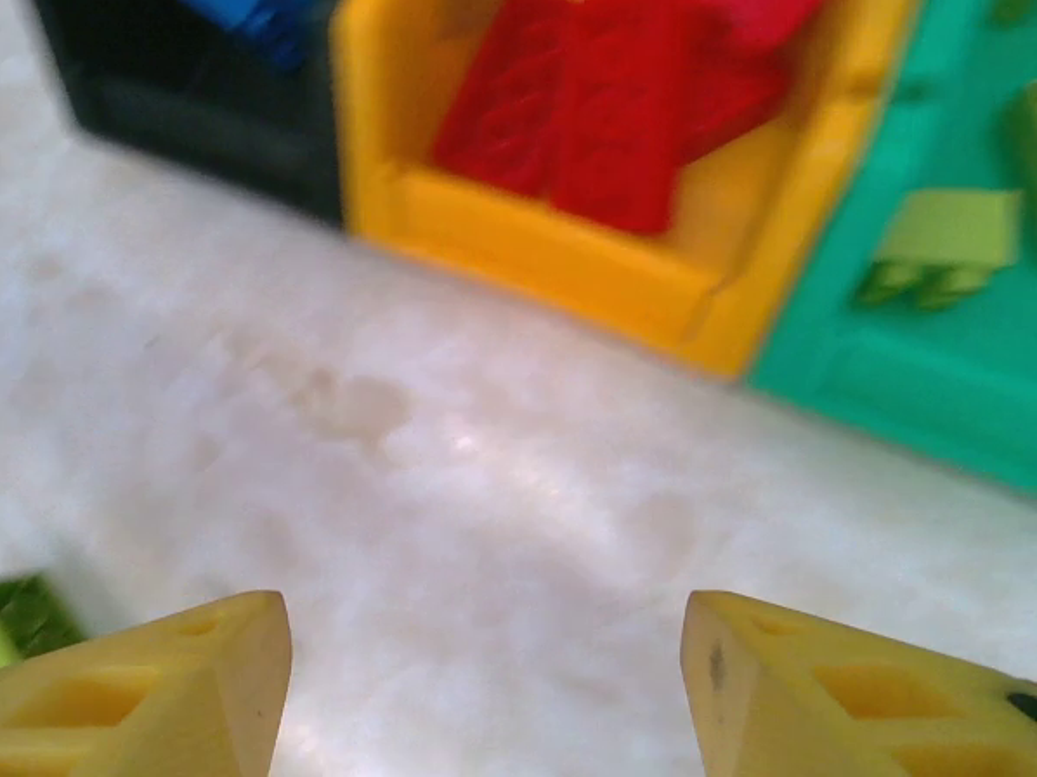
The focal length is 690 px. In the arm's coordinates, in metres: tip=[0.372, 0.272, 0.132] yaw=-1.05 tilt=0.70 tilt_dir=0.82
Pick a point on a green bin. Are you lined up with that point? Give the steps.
Green bin: pixel (899, 378)
Going straight down, the gripper lands at: (577, 566)
Gap right in the picture: about 0.080 m
Gap up in the picture: about 0.045 m
Picture right, in the arm's axes = (cos(yaw), sin(yaw)) = (cos(-1.05), sin(-1.05)) = (0.498, -0.867)
Picture up, in the arm's axes = (-sin(yaw), cos(yaw)) = (0.867, 0.498)
Move = gap right * picture right + gap up * picture up = 0.080 * (0.498, -0.867) + 0.045 * (0.867, 0.498) = (0.079, -0.047) m
Goal = tip + move = (0.372, 0.272) + (0.079, -0.047) = (0.451, 0.225) m
Length of the move = sqrt(0.079^2 + (-0.047)^2) = 0.092 m
Lined up (within 0.02 m)? 0.092 >= 0.02, so no
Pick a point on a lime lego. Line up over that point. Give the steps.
Lime lego: pixel (940, 231)
Going straight down, the gripper lands at: (577, 566)
Gap right in the picture: about 0.097 m
Gap up in the picture: about 0.084 m
Picture right, in the arm's axes = (cos(yaw), sin(yaw)) = (cos(-1.05), sin(-1.05)) = (0.498, -0.867)
Picture up, in the arm's axes = (-sin(yaw), cos(yaw)) = (0.867, 0.498)
Move = gap right * picture right + gap up * picture up = 0.097 * (0.498, -0.867) + 0.084 * (0.867, 0.498) = (0.121, -0.042) m
Goal = tip + move = (0.372, 0.272) + (0.121, -0.042) = (0.493, 0.230) m
Length of the move = sqrt(0.121^2 + (-0.042)^2) = 0.128 m
Lined up before moving (within 0.02 m)? 0.128 >= 0.02, so no
